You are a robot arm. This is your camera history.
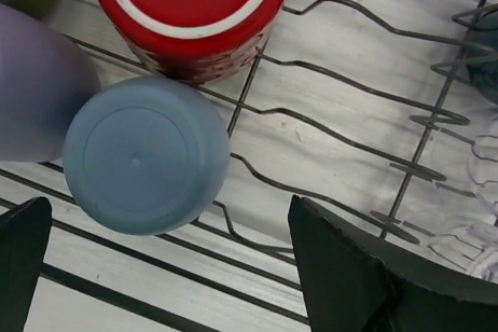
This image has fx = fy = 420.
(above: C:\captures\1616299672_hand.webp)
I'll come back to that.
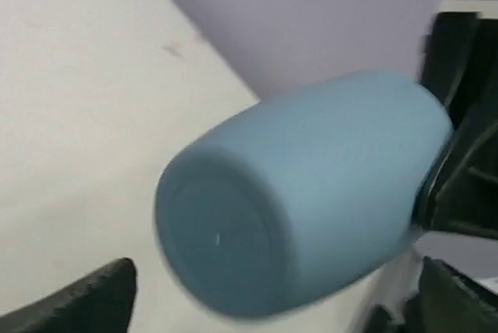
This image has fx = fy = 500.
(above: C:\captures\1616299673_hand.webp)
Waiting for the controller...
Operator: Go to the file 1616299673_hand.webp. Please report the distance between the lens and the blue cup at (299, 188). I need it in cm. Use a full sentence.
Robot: Relative to the camera, the blue cup at (299, 188) sits at a depth of 12.9 cm.
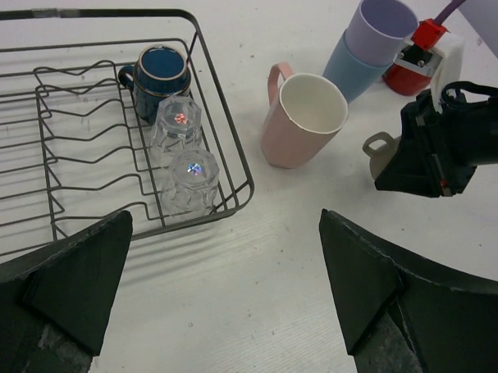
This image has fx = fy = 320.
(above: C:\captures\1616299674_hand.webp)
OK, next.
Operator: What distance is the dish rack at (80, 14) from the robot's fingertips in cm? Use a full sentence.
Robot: Distance from the claw tips to the dish rack at (80, 14) is estimated at 31.7 cm.
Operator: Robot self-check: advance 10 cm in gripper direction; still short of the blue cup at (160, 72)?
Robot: Yes
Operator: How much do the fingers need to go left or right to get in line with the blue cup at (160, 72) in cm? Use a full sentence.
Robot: Taken left-right from the claw, the blue cup at (160, 72) is located 7.5 cm left.
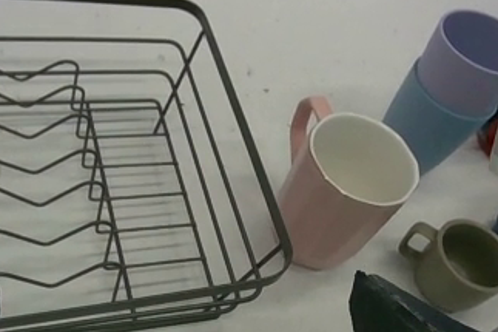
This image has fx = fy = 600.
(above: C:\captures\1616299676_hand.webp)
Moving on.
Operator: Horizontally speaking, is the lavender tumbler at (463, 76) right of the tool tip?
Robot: Yes
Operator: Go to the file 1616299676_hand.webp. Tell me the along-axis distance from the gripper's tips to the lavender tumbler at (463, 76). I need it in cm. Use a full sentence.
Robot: The forward offset of the lavender tumbler at (463, 76) from the gripper's fingertips along the approach axis is 30.3 cm.
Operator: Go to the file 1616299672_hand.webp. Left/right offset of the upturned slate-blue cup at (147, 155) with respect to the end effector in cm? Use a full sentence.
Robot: In the left-right direction, the upturned slate-blue cup at (147, 155) is displaced from the claw by 0.7 cm left.
